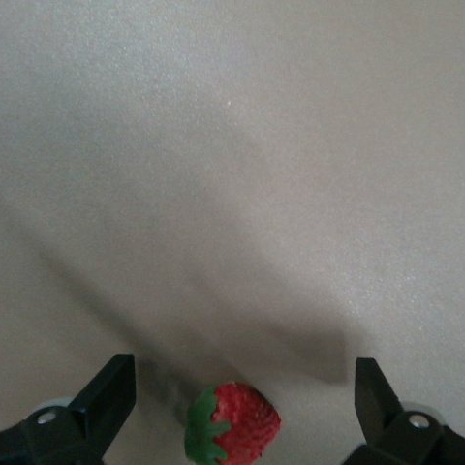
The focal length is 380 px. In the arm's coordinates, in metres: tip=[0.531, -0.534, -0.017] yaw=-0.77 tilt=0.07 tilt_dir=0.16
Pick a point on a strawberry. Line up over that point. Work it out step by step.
Strawberry: pixel (232, 423)
Spot straight below the gripper: (245, 378)
Error right in the image ≈ -0.003 m
Error up in the image ≈ -0.003 m
Image right, in the arm's axes = (cos(yaw), sin(yaw)) = (cos(-0.77), sin(-0.77)) = (0.718, -0.696)
Image up, in the arm's axes = (-sin(yaw), cos(yaw)) = (0.696, 0.718)
Move = error right × image right + error up × image up = -0.003 × (0.718, -0.696) + (-0.003) × (0.696, 0.718) = (-0.004, 0.000) m
Target = tip + move = (0.531, -0.534) + (-0.004, 0.000) = (0.527, -0.534) m
Length of the move = √((-0.004)² + 0.000²) = 0.004 m
Lined up before moving (within 0.02 m)? 0.004 < 0.02, so yes
